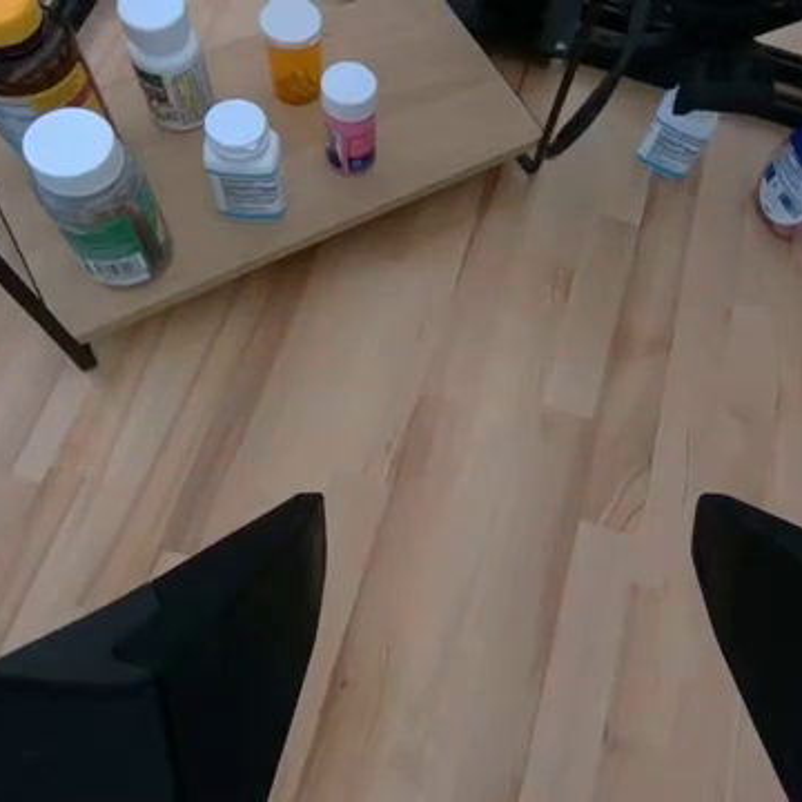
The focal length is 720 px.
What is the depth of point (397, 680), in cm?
47.9
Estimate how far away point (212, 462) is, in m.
0.514
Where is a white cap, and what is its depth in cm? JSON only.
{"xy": [72, 143], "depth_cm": 40.7}
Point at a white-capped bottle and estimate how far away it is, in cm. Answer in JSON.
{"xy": [239, 137], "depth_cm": 46.1}
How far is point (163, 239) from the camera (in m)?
0.498
